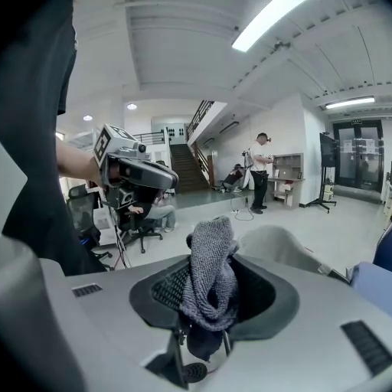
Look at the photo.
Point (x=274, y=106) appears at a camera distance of 2.3 m.
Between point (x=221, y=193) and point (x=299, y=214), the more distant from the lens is point (x=221, y=193).
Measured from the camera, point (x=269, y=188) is 2.9 m away.
